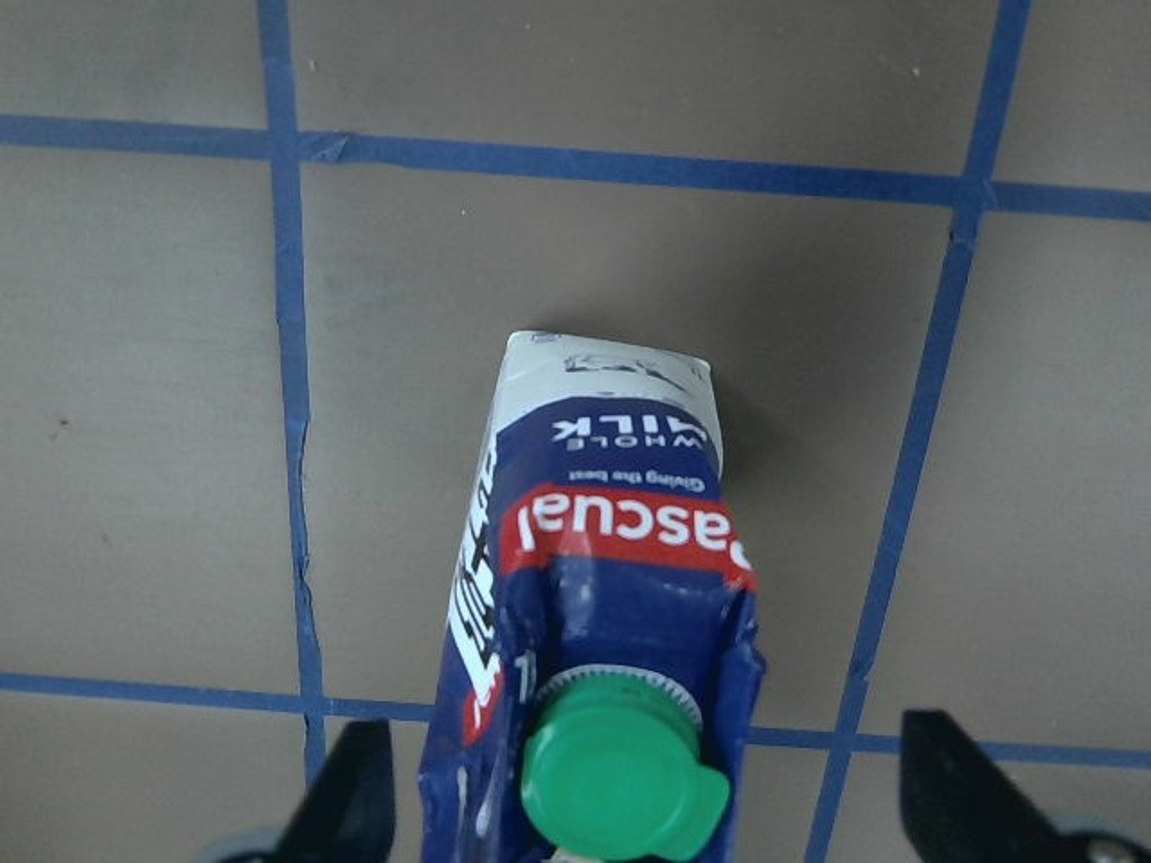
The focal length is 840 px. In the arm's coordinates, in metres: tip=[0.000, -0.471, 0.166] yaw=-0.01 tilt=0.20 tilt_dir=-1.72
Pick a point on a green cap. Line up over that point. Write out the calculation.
Green cap: pixel (617, 786)
Spot straight below the gripper: (640, 732)
Error right in the image ≈ -0.004 m
Error up in the image ≈ 0.005 m (as if seen from straight overhead; perspective puts the point's pixel below the landing spot)
Image right, in the arm's axes = (cos(yaw), sin(yaw)) = (cos(-0.01), sin(-0.01)) = (1.000, -0.010)
Image up, in the arm's axes = (-sin(yaw), cos(yaw)) = (0.010, 1.000)
Move = error right × image right + error up × image up = -0.004 × (1.000, -0.010) + 0.005 × (0.010, 1.000) = (-0.004, 0.005) m
New position = tip + move = (0.000, -0.471) + (-0.004, 0.005) = (-0.004, -0.466) m
Length of the move = √((-0.004)² + 0.005²) = 0.006 m
Lined up before moving (within 0.02 m)? 0.006 < 0.02, so yes
